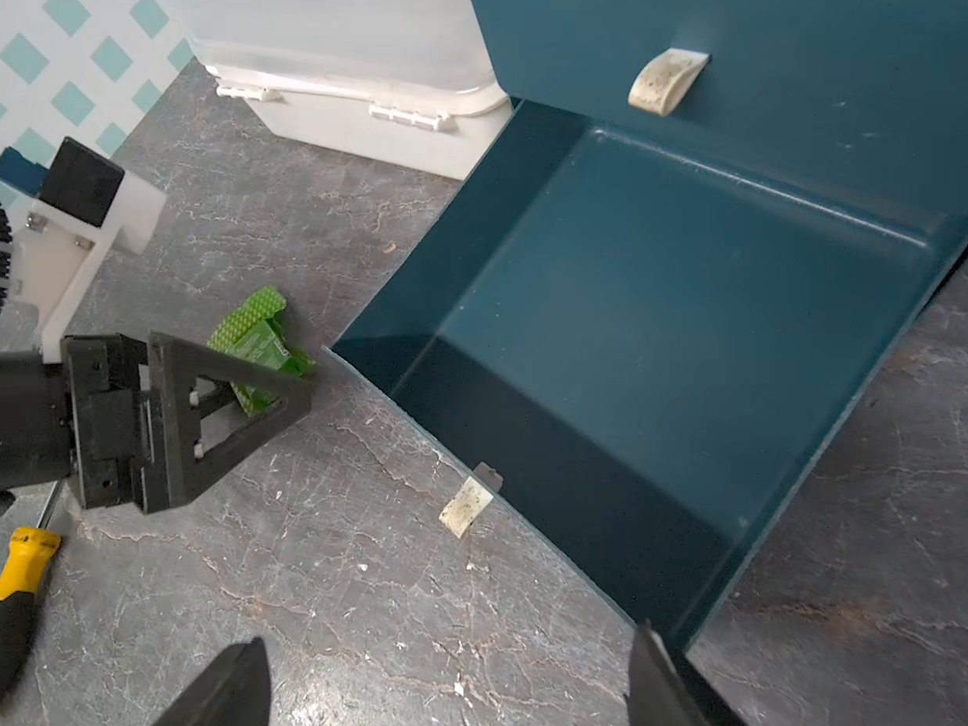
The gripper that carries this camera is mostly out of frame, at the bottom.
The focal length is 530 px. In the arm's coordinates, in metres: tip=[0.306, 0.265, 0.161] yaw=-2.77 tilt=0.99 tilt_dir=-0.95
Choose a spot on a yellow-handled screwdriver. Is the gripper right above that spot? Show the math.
Yellow-handled screwdriver: pixel (0, 635)
Where the gripper would land: (569, 687)
Error right in the image: about -0.337 m
Error up in the image: about 0.023 m
Image right, in the arm's axes = (cos(yaw), sin(yaw)) = (cos(-2.77), sin(-2.77)) = (-0.932, -0.363)
Image up, in the arm's axes = (-sin(yaw), cos(yaw)) = (0.363, -0.932)
Move = error right * image right + error up * image up = -0.337 * (-0.932, -0.363) + 0.023 * (0.363, -0.932) = (0.322, 0.101) m
Goal = tip + move = (0.306, 0.265) + (0.322, 0.101) = (0.628, 0.366) m
Length of the move = sqrt(0.322^2 + 0.101^2) = 0.337 m
Lined up (within 0.02 m)? 0.337 >= 0.02, so no
